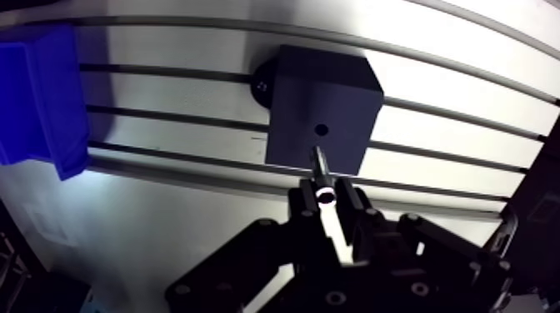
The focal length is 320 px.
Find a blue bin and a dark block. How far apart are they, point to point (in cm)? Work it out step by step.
Blue bin: pixel (43, 116), depth: about 23.2 cm
Dark block: pixel (327, 98), depth: about 20.8 cm
Difference across the image: about 23.9 cm
Depth difference = 23.2 - 20.8 = 2.4 cm
Total distance = sqrt(difference across the image^2 + depth difference^2) = sqrt(23.9^2 + 2.4^2) = 24.0 cm
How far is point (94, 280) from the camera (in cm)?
54.8
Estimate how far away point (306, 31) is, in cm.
25.2
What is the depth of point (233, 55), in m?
0.267
